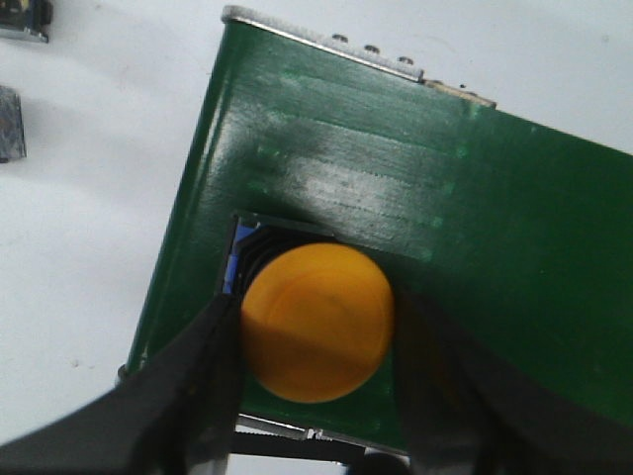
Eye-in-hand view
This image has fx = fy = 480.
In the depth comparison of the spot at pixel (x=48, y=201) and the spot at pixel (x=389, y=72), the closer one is the spot at pixel (x=389, y=72).
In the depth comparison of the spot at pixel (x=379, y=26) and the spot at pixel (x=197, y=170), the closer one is the spot at pixel (x=197, y=170).
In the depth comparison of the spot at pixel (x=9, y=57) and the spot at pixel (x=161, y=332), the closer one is the spot at pixel (x=161, y=332).
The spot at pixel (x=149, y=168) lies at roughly 25 cm from the camera.
